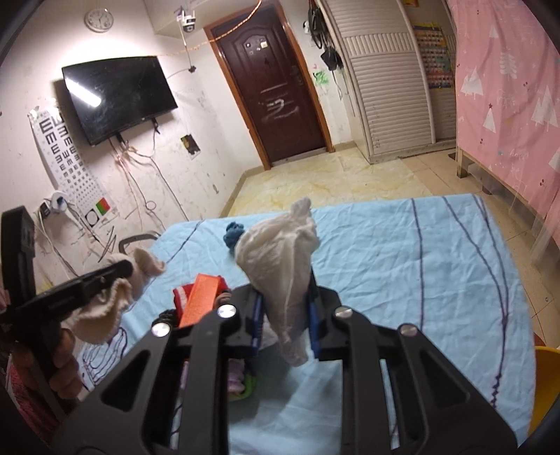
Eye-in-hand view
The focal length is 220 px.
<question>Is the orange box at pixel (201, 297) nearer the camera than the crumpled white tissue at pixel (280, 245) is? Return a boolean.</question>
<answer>False</answer>
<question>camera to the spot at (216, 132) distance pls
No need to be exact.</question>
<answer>225 centimetres.</answer>
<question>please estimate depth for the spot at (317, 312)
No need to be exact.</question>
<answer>8 centimetres.</answer>
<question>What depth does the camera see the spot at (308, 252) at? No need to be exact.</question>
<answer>10 centimetres.</answer>
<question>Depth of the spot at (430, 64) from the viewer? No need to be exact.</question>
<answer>125 centimetres.</answer>
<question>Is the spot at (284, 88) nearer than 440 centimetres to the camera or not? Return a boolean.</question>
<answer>True</answer>
